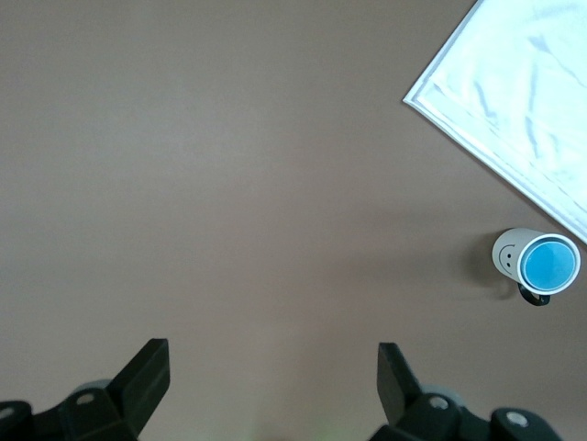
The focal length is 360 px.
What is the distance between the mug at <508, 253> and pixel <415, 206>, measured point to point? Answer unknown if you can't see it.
16.3 cm.
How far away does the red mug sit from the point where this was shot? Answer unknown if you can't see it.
unknown
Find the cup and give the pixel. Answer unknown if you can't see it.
<548, 264>
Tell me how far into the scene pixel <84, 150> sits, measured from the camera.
58.9 cm.
